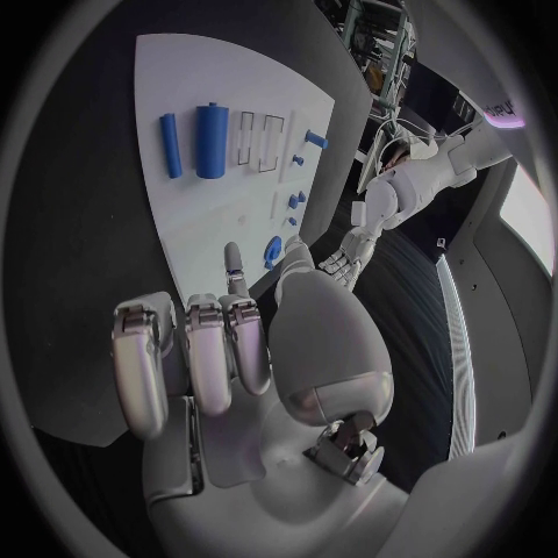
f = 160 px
Q: What's the depth of point (369, 202) in this frame? Use centimeters.
A: 31 cm
Q: Of the board at (208, 220) and point (320, 183), which lies nearer to the camera?
A: the board at (208, 220)
Q: How much distance separates the camera from point (403, 267)? Use centimeters.
A: 160 cm
Q: Compute the depth of point (410, 283) in camera coordinates. Use centimeters.
A: 146 cm
Q: How far off is point (392, 283) from whoever took this picture? Use centimeters.
A: 136 cm
